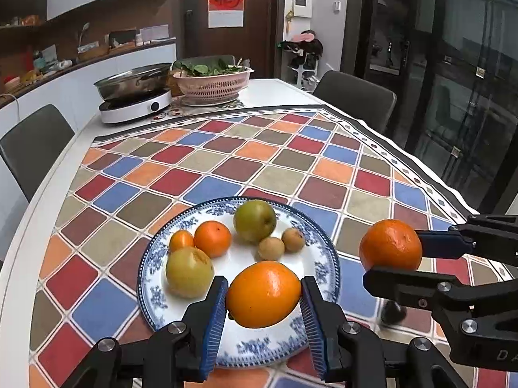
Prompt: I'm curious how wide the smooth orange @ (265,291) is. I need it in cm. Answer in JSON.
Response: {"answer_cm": 3.5}

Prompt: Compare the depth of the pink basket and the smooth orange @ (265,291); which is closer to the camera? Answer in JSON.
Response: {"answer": "smooth orange"}

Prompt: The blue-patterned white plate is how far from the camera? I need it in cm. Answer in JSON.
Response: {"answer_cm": 19.0}

